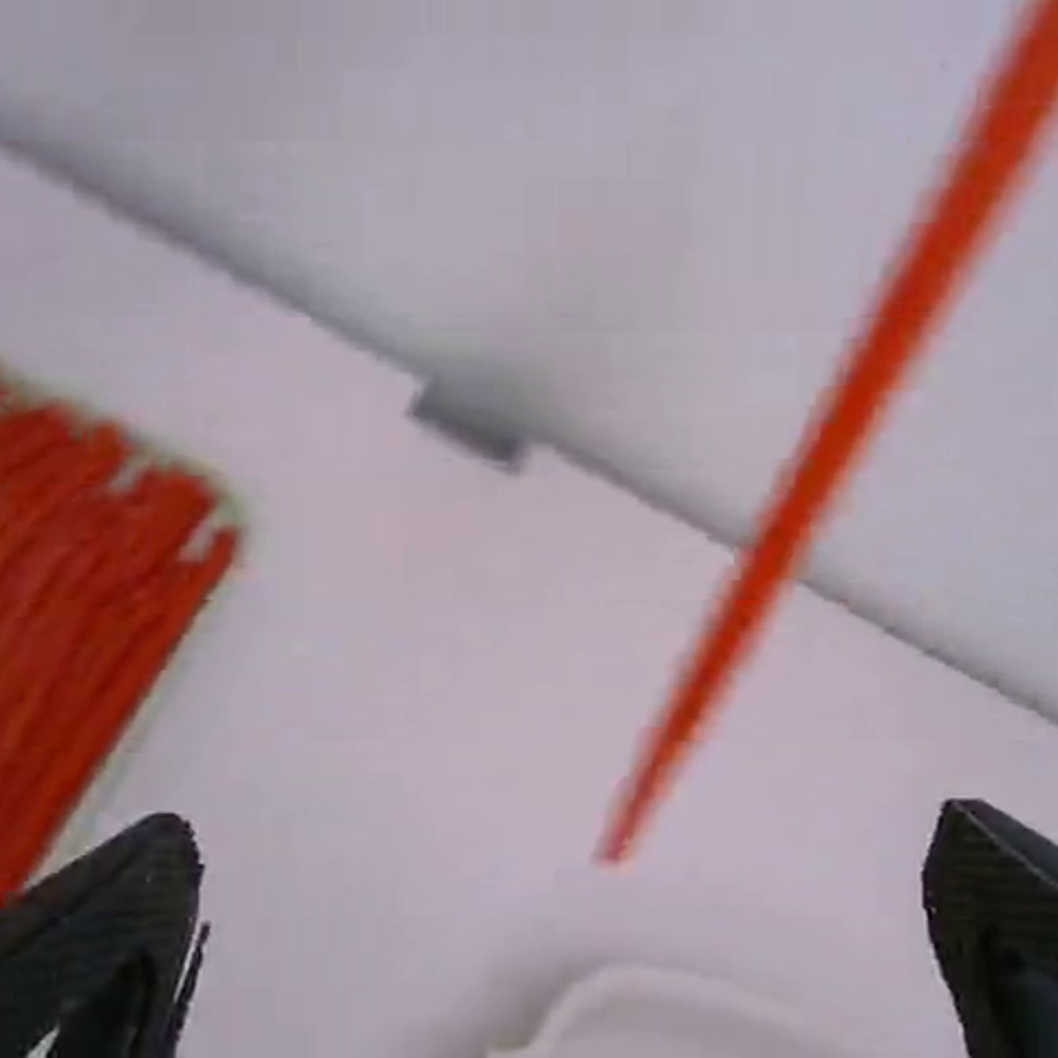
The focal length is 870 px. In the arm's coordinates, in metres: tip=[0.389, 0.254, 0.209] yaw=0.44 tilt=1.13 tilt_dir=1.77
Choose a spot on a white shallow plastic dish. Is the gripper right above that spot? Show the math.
White shallow plastic dish: at (629, 1012)
Spot straight below the gripper: (224, 1051)
Offset right in the picture ≈ 0.136 m
Offset up in the picture ≈ 0.016 m
Picture right, in the arm's axes = (cos(yaw), sin(yaw)) = (cos(0.44), sin(0.44)) = (0.905, 0.426)
Picture up, in the arm's axes = (-sin(yaw), cos(yaw)) = (-0.426, 0.905)
Move = offset right * picture right + offset up * picture up = 0.136 * (0.905, 0.426) + 0.016 * (-0.426, 0.905) = (0.116, 0.072) m
Goal = tip + move = (0.389, 0.254) + (0.116, 0.072) = (0.505, 0.326) m
Distance to move = sqrt(0.116^2 + 0.072^2) = 0.137 m
Lined up (within 0.02 m)? 0.137 >= 0.02, so no
